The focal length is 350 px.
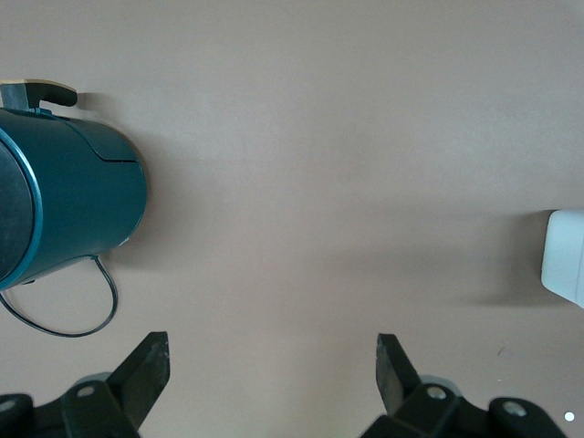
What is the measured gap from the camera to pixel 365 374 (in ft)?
2.158

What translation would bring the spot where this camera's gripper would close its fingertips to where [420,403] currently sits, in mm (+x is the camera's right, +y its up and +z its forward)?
(46, 10, -63)

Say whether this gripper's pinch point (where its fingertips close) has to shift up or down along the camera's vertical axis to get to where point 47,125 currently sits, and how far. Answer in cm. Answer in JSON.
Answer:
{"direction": "up", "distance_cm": 18.7}

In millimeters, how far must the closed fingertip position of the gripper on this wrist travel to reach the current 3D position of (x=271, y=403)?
585

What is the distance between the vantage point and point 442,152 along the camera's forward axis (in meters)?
0.593

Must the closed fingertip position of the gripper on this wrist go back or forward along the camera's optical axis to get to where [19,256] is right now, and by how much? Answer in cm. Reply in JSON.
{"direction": "forward", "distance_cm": 21.8}

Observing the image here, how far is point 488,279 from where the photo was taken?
2.041 ft

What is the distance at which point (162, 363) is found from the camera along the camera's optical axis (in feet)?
0.488

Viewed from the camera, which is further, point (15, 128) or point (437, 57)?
point (437, 57)

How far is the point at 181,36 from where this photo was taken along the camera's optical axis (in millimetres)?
580

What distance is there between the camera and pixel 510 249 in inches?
24.13

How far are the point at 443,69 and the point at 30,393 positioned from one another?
0.970m

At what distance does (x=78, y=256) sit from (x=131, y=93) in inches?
11.38

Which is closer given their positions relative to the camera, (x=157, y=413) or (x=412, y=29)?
(x=412, y=29)

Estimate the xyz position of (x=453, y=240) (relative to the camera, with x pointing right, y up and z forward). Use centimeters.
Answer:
(27.6, -3.0, 61.4)

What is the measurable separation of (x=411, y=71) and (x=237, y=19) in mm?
297

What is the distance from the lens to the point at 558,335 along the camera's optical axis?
24.92 inches

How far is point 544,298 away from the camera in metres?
0.624

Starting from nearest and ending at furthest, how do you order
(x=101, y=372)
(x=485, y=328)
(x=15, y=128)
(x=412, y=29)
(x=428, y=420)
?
(x=428, y=420)
(x=15, y=128)
(x=412, y=29)
(x=485, y=328)
(x=101, y=372)

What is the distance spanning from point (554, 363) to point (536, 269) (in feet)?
0.603

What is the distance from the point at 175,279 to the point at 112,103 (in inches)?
12.79

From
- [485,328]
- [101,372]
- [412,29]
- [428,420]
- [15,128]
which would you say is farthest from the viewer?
[101,372]

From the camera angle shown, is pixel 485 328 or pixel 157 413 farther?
pixel 157 413

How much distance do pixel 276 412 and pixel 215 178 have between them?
459 millimetres

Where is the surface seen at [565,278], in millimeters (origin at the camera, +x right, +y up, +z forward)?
(423, -87, 548)

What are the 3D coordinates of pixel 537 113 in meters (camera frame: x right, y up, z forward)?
(0.401, 0.180, 0.578)

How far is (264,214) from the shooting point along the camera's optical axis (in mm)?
620
